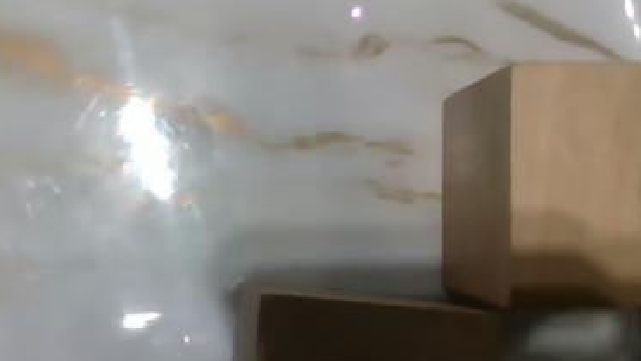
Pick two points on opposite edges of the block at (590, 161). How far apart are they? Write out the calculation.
Real size: about 5.9 cm
Opposite edges: (590, 64), (590, 306)
Size in pixels = 306 - 64 = 242 px
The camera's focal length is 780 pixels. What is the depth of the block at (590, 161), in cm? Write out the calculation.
Depth = focal length * real size / size in pixels = 780 * 5.9 / 242 = 19.0 cm
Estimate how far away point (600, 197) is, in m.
0.192
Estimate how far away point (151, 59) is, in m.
0.246
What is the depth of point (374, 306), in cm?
18.2
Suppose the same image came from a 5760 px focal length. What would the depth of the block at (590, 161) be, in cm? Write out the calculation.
Depth = focal length * real size / size in pixels = 5760 * 5.9 / 242 = 140.4 cm
